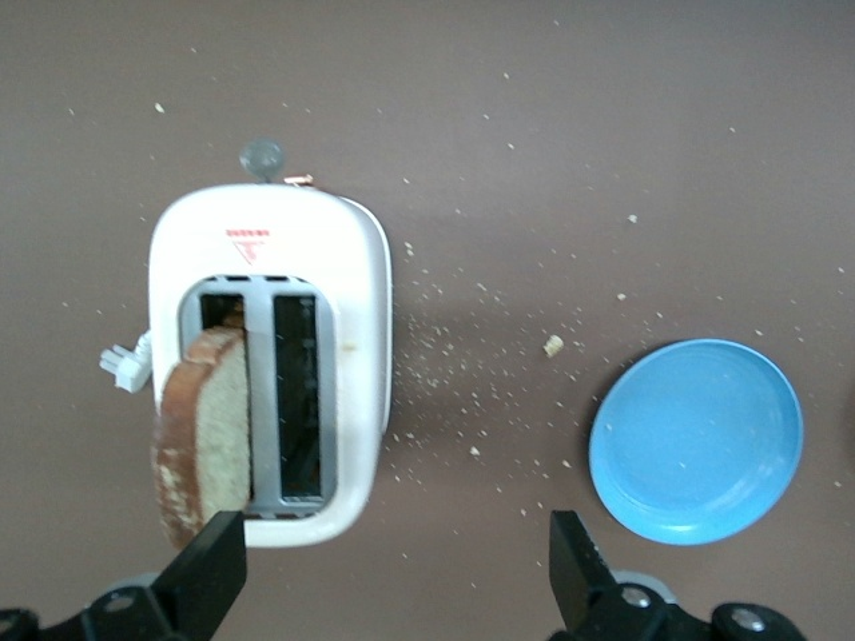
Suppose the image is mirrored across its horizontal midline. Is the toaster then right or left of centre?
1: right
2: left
2
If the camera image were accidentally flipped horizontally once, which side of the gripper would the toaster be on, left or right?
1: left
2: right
2
